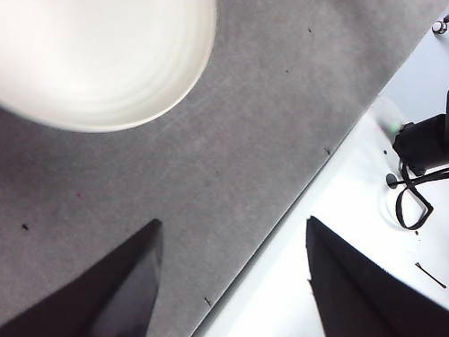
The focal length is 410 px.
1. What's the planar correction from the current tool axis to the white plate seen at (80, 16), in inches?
left by 4.4 and up by 1.8
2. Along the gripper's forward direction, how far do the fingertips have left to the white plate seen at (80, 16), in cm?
19.8
